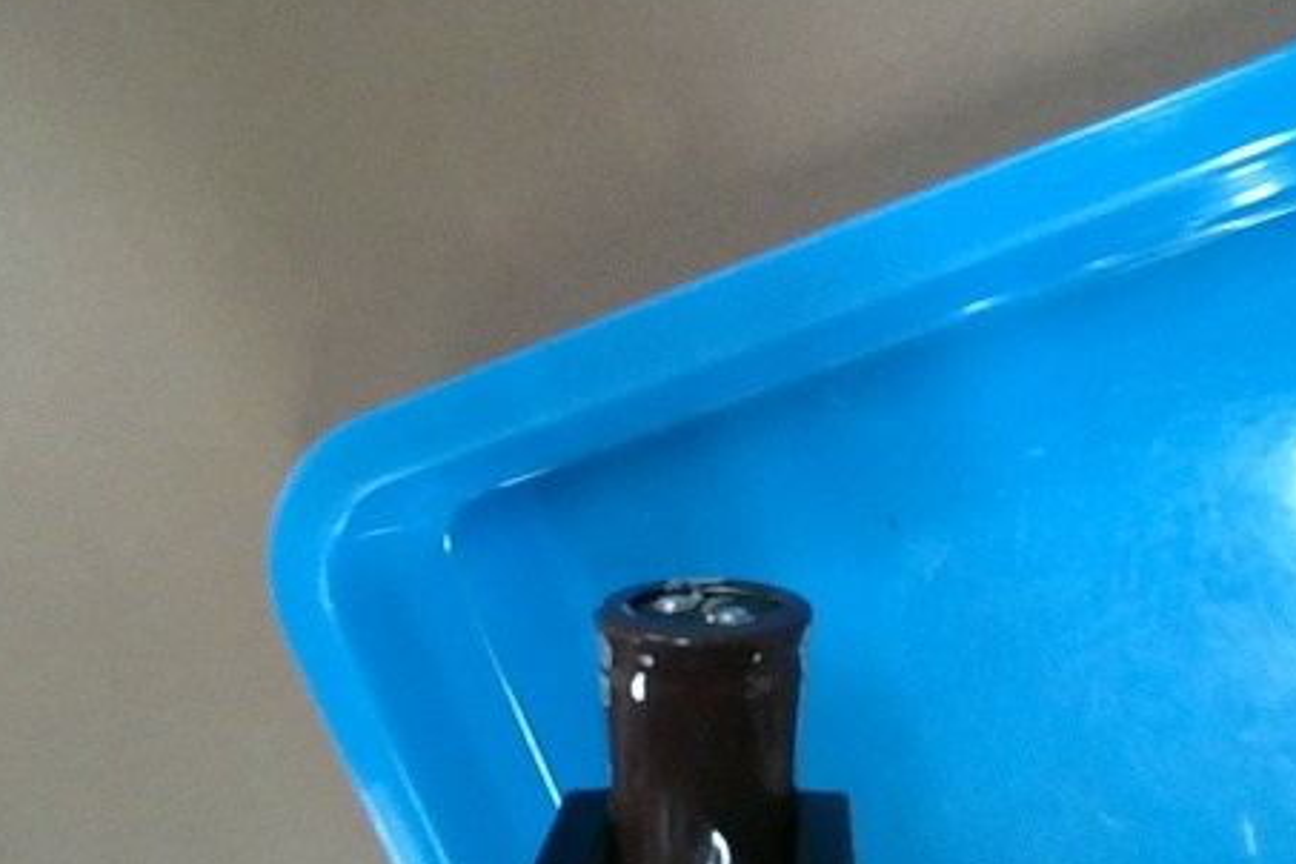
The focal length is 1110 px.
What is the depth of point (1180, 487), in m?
0.204
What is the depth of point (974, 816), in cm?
23.0
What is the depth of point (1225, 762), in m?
0.216
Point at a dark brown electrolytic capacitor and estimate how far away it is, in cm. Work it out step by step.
Pixel: (702, 653)
Opposite edges: (613, 825), (793, 825)
Size in the image = 793 - 613 = 180 px
True size ≈ 2.4 cm
Distance from the camera = focal length * true size / size in the image = 1110 * 2.4 / 180 = 14.8 cm
